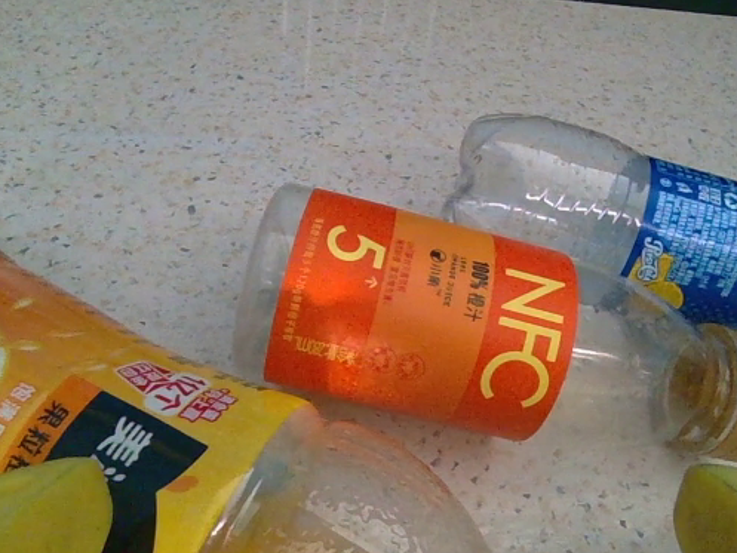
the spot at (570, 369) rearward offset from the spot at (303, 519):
4.7 cm
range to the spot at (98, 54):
30.6 cm
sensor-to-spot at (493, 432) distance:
15.8 cm
